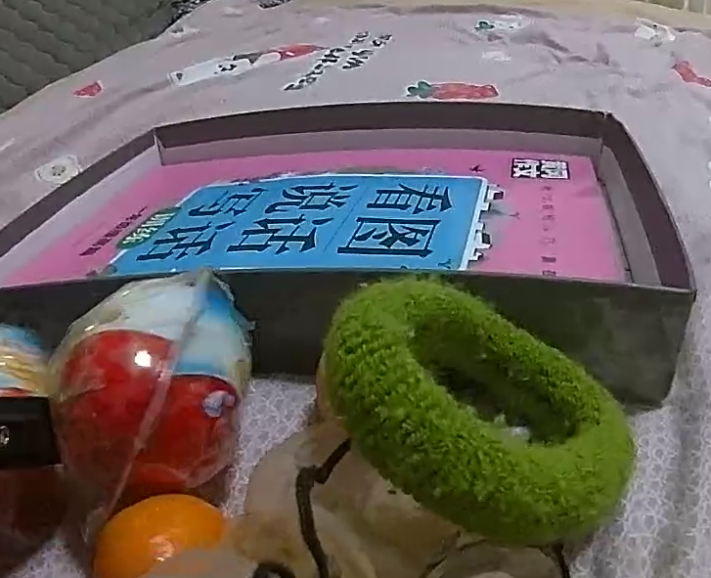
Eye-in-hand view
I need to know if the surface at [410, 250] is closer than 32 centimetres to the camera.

Yes.

